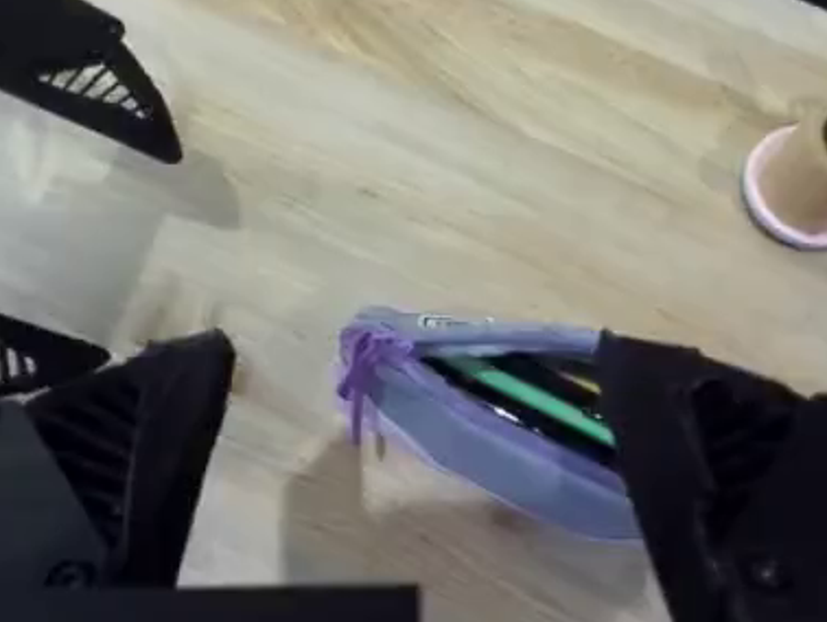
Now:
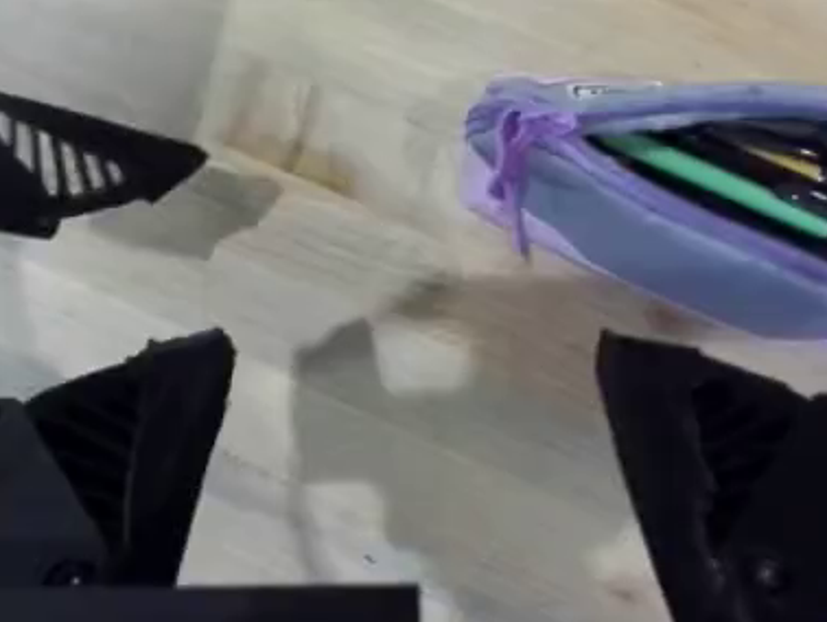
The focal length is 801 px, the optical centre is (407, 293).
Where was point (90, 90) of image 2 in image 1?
[26, 292]
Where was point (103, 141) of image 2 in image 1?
[24, 339]
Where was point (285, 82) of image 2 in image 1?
[195, 296]
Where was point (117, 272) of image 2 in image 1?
hidden
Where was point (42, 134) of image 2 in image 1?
out of view
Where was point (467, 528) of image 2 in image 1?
out of view
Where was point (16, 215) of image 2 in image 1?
out of view
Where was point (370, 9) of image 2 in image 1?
[272, 243]
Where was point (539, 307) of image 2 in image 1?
[395, 500]
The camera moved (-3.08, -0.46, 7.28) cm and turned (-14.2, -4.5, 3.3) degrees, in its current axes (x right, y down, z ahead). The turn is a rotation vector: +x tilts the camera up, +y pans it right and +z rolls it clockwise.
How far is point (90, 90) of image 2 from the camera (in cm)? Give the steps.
Match in image 1: (26, 292)
Lens distortion: small
Without the rotation = (26, 292) rotated by (14.2, 4.5, -3.3) degrees = (86, 113)
Parallax in y = 113 - 90 = 23 px
Pixels from centre = 113 - 293 = -180 px
Depth = (focal length * move down - pixels from centre * move ahead) / parallax = (801 * (-0.46) - (-180) * 7.28) / 23 = (-368.46 - (-1310.4)) / 23 = 941.94 / 23 = 41.0 cm
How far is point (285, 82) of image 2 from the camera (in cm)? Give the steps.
Match in image 1: (195, 296)
Lens distortion: small
Without the rotation = (195, 296) rotated by (14.2, 4.5, -3.3) degrees = (251, 106)
Parallax in x = 251 - 285 = -34 px
Pixels from centre = 251 - 407 = -156 px
Depth = (focal length * move right - pixels from centre * move ahead) / parallax = (801 * (-3.08) - (-156) * 7.28) / (-34) = (-2467.08 - (-1135.68)) / (-34) = -1331.4 / (-34) = 39.2 cm
